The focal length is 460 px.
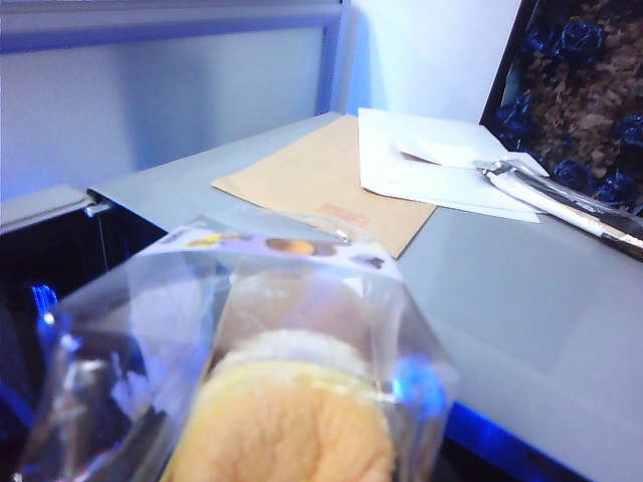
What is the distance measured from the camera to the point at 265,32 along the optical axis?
1.991 ft

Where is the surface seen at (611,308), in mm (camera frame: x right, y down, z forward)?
(165, 40, 266)

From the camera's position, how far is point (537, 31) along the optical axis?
1.748 ft

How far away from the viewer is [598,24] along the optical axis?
51.0cm

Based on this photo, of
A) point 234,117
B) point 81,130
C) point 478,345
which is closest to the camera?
point 478,345

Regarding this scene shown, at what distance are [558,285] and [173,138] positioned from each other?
0.451m

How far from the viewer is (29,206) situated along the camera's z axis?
281mm

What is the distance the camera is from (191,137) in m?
0.575

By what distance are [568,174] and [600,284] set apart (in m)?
0.288

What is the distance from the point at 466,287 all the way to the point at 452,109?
54.2 centimetres

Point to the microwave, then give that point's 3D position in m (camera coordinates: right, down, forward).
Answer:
[543,322], at (0.116, 0.045, 0.247)

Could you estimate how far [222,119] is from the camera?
1.997 feet

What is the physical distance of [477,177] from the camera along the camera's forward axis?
0.398m

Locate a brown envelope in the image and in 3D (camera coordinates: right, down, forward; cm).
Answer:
[322, 181], at (-0.4, -4.5, 35.4)

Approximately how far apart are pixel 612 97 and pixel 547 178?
0.191 metres

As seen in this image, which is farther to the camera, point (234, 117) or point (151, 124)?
point (234, 117)

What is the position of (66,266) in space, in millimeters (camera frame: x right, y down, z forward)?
(-169, 18, 297)

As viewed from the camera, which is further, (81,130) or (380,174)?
(81,130)

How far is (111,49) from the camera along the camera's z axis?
0.441m
